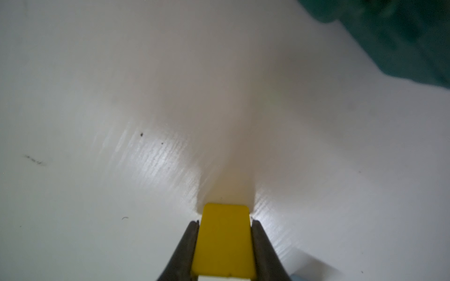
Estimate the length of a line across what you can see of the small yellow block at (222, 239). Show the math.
Real size ≈ 2.7 cm
Opposite edges: (197, 238), (252, 242)
Apparent size = √((252 − 197)² + (242 − 238)²) = 55 px
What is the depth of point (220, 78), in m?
0.08
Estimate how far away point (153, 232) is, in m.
0.11
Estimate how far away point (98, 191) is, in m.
0.10
